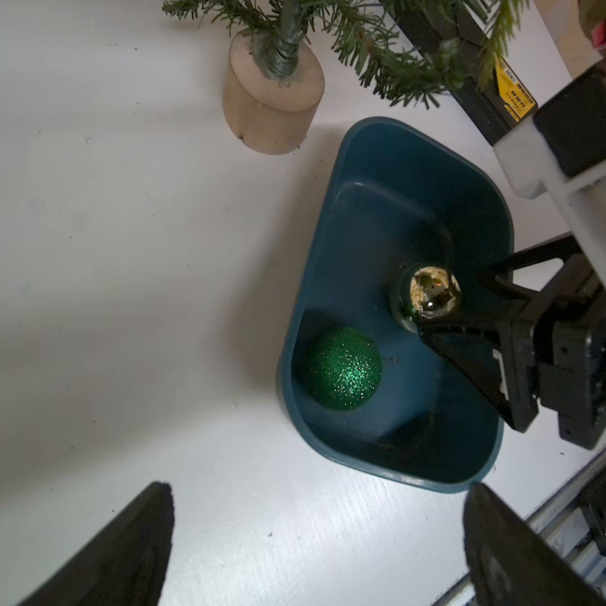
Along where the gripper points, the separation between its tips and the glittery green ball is 12.4 cm.
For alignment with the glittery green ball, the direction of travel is right.
